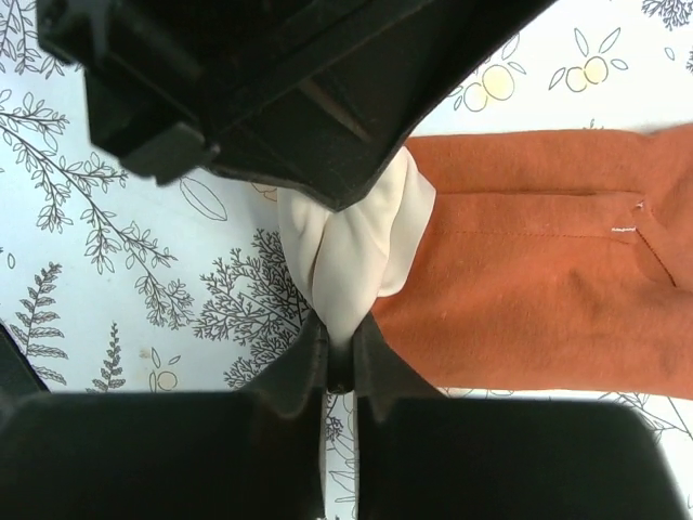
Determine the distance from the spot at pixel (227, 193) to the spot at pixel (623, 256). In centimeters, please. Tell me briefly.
Best guess: 14.4 centimetres.
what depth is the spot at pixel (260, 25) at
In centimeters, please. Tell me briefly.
Maybe 4.9 centimetres.
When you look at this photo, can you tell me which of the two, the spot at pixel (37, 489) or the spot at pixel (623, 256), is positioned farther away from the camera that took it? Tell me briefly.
The spot at pixel (623, 256) lies farther out.
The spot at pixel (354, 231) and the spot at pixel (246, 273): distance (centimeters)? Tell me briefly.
I get 4.7 centimetres.
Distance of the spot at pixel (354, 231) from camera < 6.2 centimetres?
nope
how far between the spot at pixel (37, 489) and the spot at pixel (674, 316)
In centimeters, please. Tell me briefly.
Somewhere around 18.1 centimetres.
